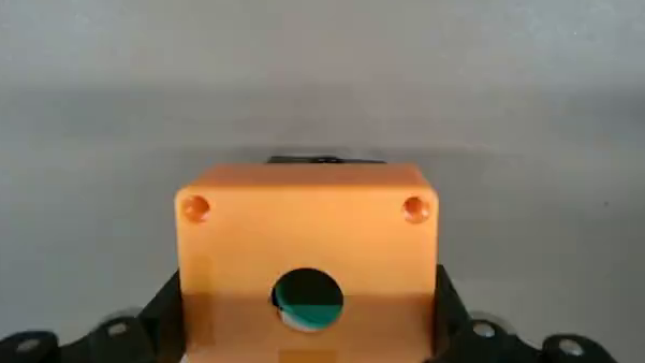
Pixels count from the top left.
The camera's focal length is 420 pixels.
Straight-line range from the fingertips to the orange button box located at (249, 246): 4.4 cm.
